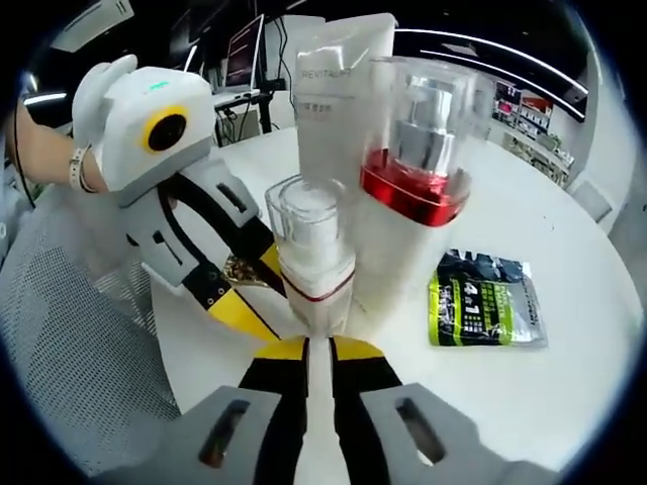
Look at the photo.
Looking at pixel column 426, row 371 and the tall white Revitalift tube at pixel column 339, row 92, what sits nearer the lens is the tall white Revitalift tube at pixel column 339, row 92.
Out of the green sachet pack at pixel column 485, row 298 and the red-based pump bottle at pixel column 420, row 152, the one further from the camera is the green sachet pack.
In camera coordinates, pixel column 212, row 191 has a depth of 0.124 m.
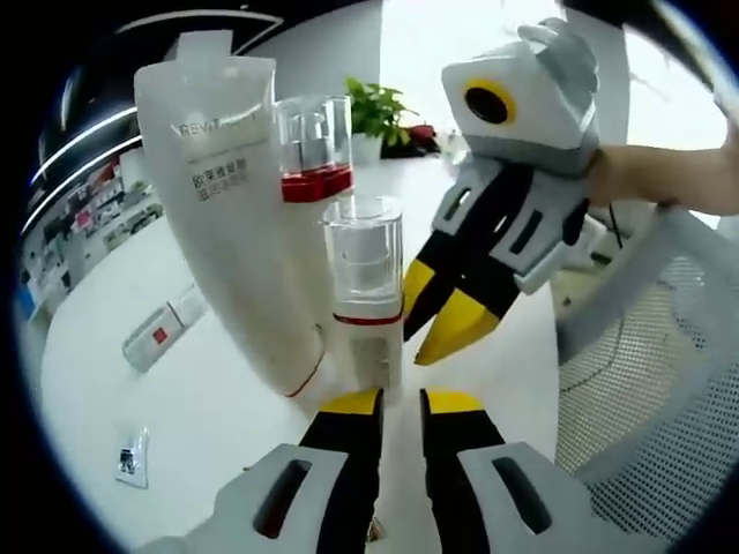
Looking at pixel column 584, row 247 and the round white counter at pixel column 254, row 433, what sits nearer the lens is the round white counter at pixel column 254, row 433.
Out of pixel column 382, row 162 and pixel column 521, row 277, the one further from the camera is pixel column 382, row 162.
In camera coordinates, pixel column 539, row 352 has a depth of 0.170 m.
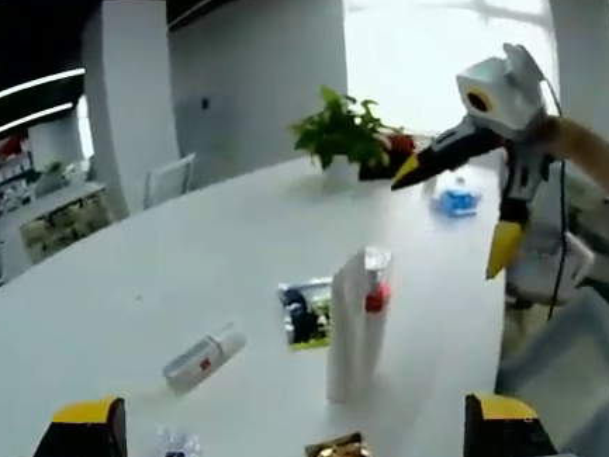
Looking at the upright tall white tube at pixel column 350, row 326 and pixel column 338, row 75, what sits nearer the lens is the upright tall white tube at pixel column 350, row 326.
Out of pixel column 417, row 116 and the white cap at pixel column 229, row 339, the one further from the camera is pixel column 417, row 116.
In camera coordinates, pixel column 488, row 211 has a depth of 0.871 m.
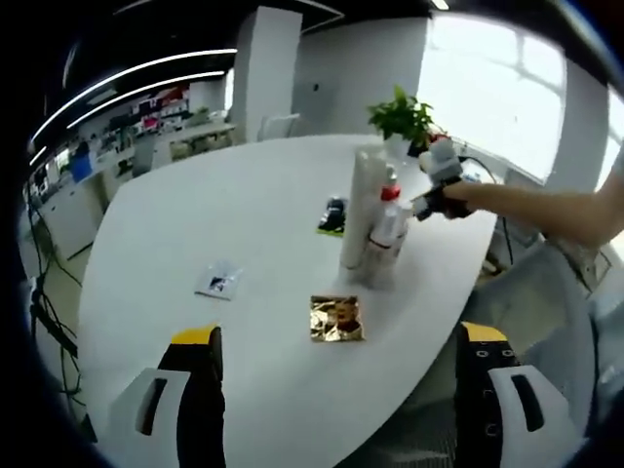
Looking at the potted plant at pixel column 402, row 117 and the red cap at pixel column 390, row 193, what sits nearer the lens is the red cap.
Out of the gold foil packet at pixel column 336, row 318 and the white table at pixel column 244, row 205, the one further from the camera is the white table.
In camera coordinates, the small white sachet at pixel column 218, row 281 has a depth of 0.264 m.
